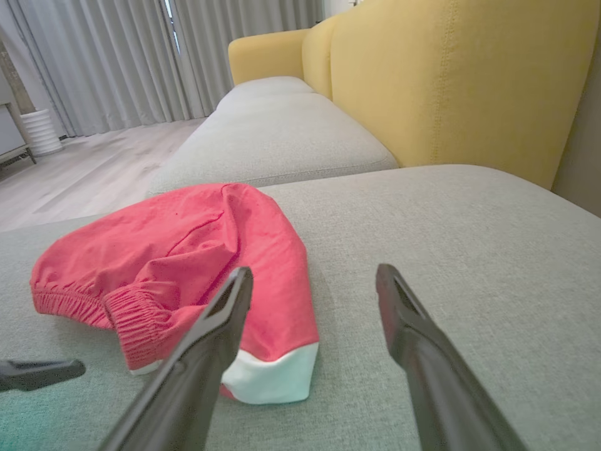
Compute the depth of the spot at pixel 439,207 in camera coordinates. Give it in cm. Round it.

37 cm or so.

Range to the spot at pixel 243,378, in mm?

Looks like 171 mm.

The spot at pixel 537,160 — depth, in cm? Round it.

Roughly 61 cm from the viewpoint.

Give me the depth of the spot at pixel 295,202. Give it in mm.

Roughly 408 mm.

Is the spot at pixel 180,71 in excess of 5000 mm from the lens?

no

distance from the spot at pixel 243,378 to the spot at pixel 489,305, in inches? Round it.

Approximately 8 in.

